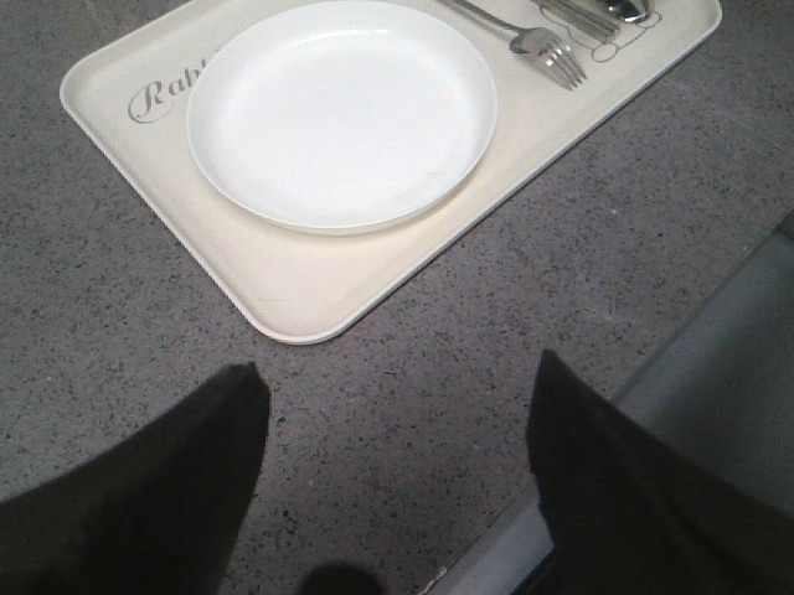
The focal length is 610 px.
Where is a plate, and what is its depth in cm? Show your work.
Position in the image: (343, 114)
Edges: (187, 117), (495, 117)
Size in pixels = 495 - 187 = 308 px
True size: about 18.3 cm
Distance from the camera = focal length * true size / size in pixels = 610 * 18.3 / 308 = 36.2 cm
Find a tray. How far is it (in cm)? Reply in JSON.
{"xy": [302, 285], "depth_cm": 32.4}
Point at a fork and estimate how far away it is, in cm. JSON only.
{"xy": [536, 42], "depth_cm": 40.3}
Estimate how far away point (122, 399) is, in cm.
29.8
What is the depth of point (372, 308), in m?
0.318
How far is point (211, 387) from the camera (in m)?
0.101
